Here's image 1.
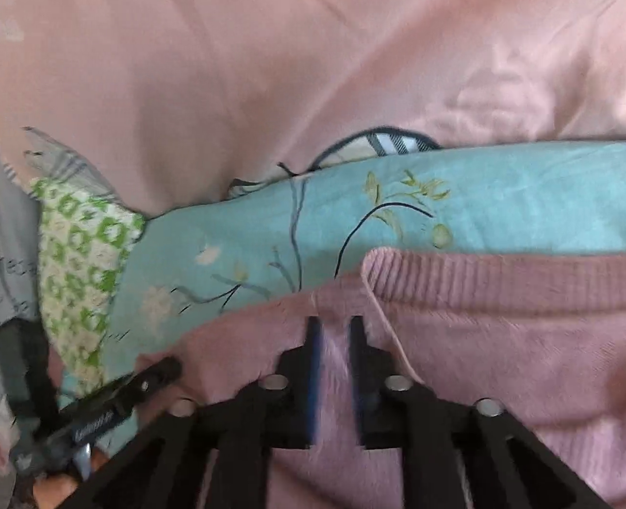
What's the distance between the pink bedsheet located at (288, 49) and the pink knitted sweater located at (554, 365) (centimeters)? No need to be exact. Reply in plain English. The actual distance between the pink bedsheet located at (288, 49) and the pink knitted sweater located at (554, 365) is close to 18 centimetres.
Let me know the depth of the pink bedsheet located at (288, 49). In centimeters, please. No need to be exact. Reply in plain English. Along the camera's viewing axis, the pink bedsheet located at (288, 49) is 13 centimetres out.
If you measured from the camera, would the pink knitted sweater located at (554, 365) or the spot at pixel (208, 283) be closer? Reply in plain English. Between the pink knitted sweater located at (554, 365) and the spot at pixel (208, 283), the one more in the foreground is the pink knitted sweater located at (554, 365).
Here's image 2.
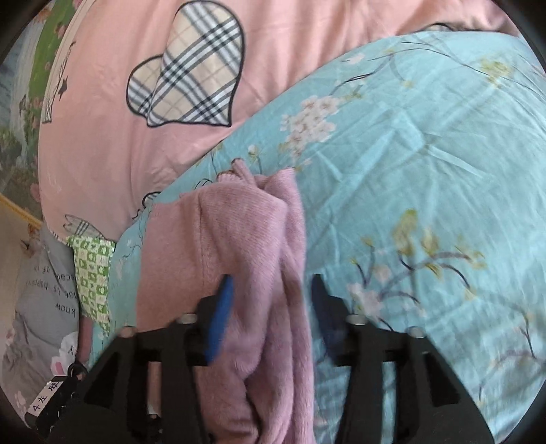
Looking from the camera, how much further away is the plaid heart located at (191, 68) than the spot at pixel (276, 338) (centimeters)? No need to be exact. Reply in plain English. From the camera, the plaid heart located at (191, 68) is more distant than the spot at pixel (276, 338) by 8 centimetres.
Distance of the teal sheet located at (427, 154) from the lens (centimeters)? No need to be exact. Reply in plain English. The picture puts the teal sheet located at (427, 154) at a depth of 11 centimetres.
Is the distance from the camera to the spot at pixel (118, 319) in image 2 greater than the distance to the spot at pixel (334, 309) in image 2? Yes
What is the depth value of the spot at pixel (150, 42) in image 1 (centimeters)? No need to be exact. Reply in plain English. The depth of the spot at pixel (150, 42) in image 1 is 12 centimetres.
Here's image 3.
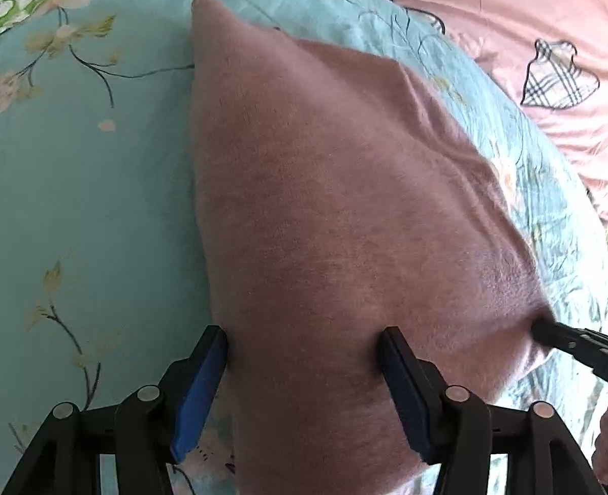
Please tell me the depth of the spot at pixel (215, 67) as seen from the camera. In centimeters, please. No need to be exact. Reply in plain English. Seen from the camera, the spot at pixel (215, 67) lies at a depth of 16 centimetres.
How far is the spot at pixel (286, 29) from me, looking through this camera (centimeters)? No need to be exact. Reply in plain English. The camera is separated from the spot at pixel (286, 29) by 24 centimetres.
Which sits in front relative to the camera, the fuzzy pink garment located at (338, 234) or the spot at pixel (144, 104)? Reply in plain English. In this photo, of the fuzzy pink garment located at (338, 234) and the spot at pixel (144, 104), the one closer to the camera is the fuzzy pink garment located at (338, 234).
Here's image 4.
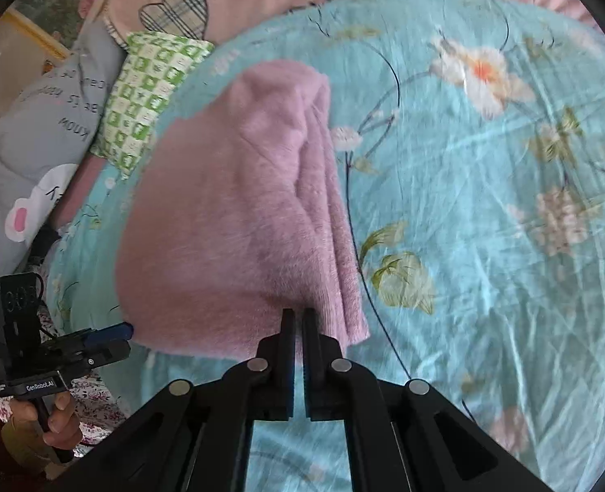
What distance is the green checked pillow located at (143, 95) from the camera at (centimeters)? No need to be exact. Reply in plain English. By my estimate, the green checked pillow located at (143, 95) is 37 centimetres from the camera.
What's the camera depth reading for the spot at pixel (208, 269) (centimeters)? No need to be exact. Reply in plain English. From the lens, the spot at pixel (208, 269) is about 14 centimetres away.
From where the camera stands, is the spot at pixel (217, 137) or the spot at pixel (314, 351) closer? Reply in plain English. Comparing how far the spot at pixel (217, 137) and the spot at pixel (314, 351) are from the camera, the nearer is the spot at pixel (314, 351).
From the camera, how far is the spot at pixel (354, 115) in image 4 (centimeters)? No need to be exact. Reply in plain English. Measured from the camera, the spot at pixel (354, 115) in image 4 is 19 centimetres away.
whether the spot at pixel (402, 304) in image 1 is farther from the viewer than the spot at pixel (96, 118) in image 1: No
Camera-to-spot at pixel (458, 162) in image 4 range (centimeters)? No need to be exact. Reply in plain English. The camera sees the spot at pixel (458, 162) in image 4 at a depth of 14 centimetres.
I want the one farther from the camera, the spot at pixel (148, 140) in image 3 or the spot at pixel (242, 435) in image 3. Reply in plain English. Of the spot at pixel (148, 140) in image 3 and the spot at pixel (242, 435) in image 3, the more distant from the viewpoint is the spot at pixel (148, 140) in image 3.
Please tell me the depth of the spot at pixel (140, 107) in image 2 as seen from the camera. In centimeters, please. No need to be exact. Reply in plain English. The range from the camera to the spot at pixel (140, 107) in image 2 is 23 centimetres.
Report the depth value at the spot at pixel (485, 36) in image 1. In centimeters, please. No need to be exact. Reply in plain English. By my estimate, the spot at pixel (485, 36) in image 1 is 9 centimetres from the camera.
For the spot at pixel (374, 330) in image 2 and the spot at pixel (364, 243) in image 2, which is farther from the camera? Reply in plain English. Comparing the spot at pixel (374, 330) in image 2 with the spot at pixel (364, 243) in image 2, the object at greater depth is the spot at pixel (364, 243) in image 2.
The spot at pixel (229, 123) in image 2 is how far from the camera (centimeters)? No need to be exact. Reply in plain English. Seen from the camera, the spot at pixel (229, 123) in image 2 lies at a depth of 28 centimetres.
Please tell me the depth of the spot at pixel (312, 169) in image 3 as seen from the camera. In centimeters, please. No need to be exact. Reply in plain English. The spot at pixel (312, 169) in image 3 appears at a camera distance of 14 centimetres.
